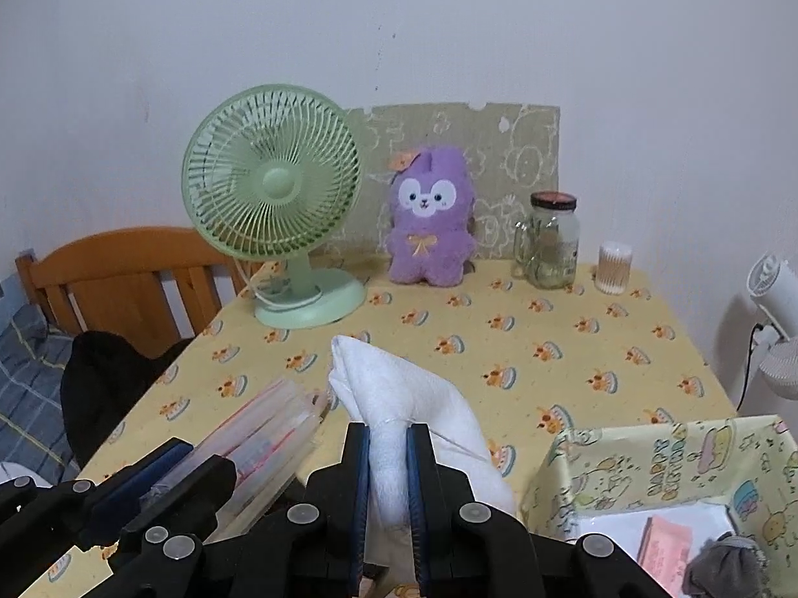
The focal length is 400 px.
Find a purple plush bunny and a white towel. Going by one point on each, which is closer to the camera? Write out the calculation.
Purple plush bunny: at (433, 195), depth ≈ 57.3 cm
White towel: at (382, 391), depth ≈ 13.7 cm
Comparison: 13.7 < 57.3
Closer: white towel
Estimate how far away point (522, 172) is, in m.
0.60
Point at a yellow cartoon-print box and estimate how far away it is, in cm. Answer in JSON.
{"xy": [569, 482], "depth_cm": 18.2}
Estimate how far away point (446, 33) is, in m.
0.50
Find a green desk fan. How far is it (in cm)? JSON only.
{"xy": [271, 164], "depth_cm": 39.0}
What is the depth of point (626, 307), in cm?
51.2
